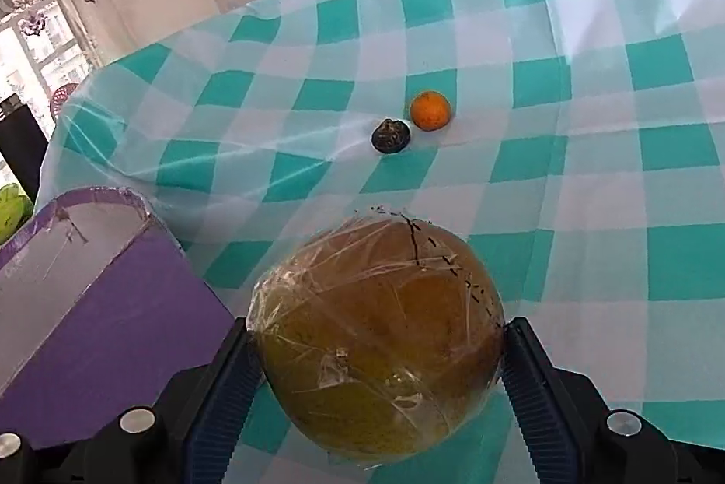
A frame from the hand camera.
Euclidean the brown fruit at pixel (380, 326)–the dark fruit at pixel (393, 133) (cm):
35.2
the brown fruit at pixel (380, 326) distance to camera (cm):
9.9
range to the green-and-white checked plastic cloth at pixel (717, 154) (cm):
27.0
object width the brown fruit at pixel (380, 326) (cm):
5.9
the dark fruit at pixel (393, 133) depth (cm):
43.8
